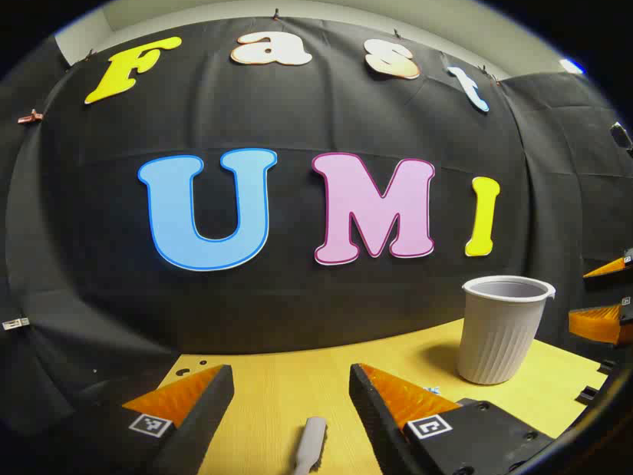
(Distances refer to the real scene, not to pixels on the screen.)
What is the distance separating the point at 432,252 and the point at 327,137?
0.529 metres

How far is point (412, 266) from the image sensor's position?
742 millimetres

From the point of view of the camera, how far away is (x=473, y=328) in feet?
1.562

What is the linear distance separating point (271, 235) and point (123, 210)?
1.450 feet

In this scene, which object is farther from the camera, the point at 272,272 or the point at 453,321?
the point at 453,321

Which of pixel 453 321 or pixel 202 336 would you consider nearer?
pixel 202 336

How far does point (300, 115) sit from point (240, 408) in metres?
0.927

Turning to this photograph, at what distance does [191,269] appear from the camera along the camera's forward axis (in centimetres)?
57.8

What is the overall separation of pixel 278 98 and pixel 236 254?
21.41 inches

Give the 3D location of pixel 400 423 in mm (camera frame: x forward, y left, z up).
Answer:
(68, -37, -85)

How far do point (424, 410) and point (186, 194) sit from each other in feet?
2.189

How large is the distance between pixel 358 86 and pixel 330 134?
28.8 centimetres

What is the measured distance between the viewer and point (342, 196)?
0.677 m

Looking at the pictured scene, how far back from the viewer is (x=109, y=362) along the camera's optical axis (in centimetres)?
48.3

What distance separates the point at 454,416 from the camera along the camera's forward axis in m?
0.059

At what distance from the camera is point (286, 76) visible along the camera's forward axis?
2.101 ft

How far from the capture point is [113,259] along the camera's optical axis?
0.523m

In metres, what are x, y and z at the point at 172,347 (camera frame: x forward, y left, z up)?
(0.573, 0.429, -0.369)

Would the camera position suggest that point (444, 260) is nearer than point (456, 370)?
No

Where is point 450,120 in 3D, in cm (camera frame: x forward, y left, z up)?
(81.5, -57.5, 56.8)

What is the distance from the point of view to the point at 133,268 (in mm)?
541
